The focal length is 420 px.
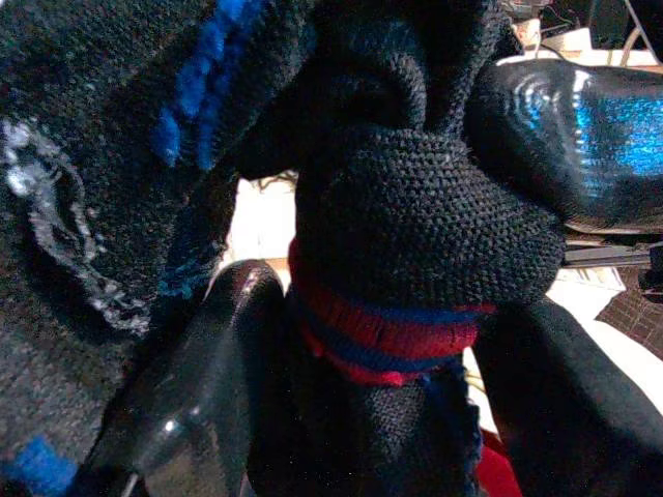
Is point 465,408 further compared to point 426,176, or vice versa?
point 465,408

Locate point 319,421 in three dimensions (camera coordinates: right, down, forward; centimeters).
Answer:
(-0.3, 3.2, 7.9)

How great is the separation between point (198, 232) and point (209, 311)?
0.014 metres

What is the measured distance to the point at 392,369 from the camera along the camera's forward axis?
0.222 ft

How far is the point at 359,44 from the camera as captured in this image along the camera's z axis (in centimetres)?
5.6

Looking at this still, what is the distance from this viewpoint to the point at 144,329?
0.237 feet

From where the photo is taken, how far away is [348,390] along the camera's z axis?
72 millimetres

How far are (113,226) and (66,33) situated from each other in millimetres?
27

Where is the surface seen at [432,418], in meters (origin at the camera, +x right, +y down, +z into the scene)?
(0.017, 0.030, 0.074)

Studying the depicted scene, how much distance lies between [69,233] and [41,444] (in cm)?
3.1

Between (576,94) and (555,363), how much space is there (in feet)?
0.131

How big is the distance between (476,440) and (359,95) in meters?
0.063

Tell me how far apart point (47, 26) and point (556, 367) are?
0.088 meters

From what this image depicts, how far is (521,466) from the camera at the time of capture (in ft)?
0.239

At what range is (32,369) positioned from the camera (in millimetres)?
62

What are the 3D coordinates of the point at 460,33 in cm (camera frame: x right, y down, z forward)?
(1.5, -2.6, 5.2)

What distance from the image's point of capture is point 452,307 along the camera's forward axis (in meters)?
0.061

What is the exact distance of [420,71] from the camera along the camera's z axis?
0.054m

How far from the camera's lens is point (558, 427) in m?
0.064

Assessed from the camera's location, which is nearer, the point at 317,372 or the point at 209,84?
the point at 209,84

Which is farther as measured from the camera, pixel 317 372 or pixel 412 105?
pixel 317 372
